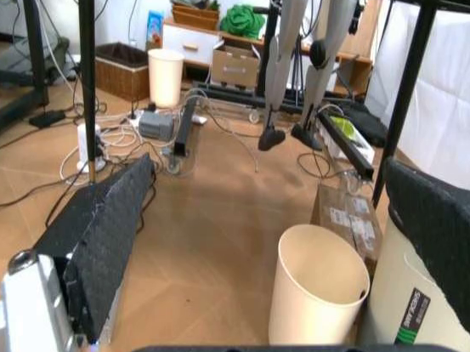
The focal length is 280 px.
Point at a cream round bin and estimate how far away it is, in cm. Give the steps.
Pixel: (166, 63)
Edge pixels: (150, 78), (181, 78)
Apparent size = 181 − 150 = 31 px
Real size ≈ 21.2 cm
Distance from the camera = focal length × real size / apparent size = 280 × 21.2 / 31 = 191.5 cm
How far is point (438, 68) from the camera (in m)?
1.66
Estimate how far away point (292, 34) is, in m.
1.11
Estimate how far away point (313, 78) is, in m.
1.30
